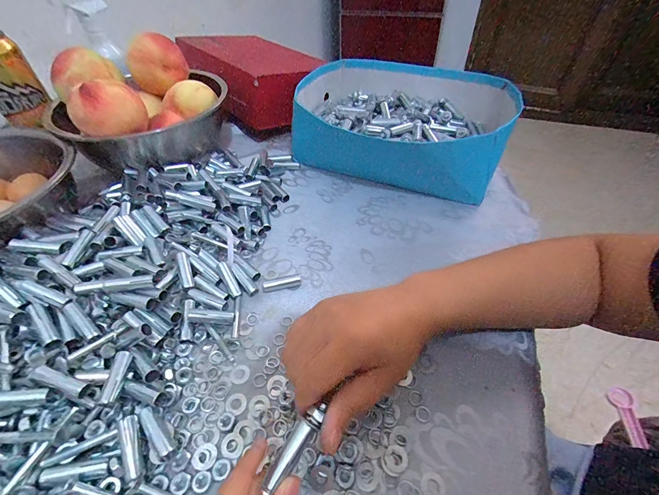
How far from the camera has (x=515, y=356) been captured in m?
0.28

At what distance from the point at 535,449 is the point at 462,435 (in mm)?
50

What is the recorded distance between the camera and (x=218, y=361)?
0.28 meters

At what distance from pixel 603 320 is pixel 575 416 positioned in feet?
3.12

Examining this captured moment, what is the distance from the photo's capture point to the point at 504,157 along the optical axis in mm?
416

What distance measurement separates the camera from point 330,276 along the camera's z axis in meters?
0.34

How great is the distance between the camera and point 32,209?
0.34 meters

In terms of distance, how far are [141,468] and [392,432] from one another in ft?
0.57

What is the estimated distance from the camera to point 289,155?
1.640 ft

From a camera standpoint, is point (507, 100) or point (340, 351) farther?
point (507, 100)

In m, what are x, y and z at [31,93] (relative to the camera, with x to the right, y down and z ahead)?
(-0.414, -0.214, 0.446)

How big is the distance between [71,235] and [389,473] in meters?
0.35

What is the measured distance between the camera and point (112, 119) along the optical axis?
0.37m

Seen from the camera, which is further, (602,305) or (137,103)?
(137,103)

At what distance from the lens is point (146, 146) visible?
0.42 metres

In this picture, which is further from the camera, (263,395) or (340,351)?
(263,395)

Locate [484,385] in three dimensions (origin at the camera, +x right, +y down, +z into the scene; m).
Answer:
(0.127, 0.113, 0.262)

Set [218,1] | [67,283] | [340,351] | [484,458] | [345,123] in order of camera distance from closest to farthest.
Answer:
[340,351], [484,458], [67,283], [345,123], [218,1]

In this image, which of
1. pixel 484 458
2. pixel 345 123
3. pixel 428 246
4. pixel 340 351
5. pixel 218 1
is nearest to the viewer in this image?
pixel 340 351

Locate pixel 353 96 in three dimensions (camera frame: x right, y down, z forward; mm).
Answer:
(36, -227, 483)

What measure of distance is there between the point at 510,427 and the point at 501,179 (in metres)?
0.33

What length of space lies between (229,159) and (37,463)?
0.39 m

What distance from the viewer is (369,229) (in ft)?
1.29
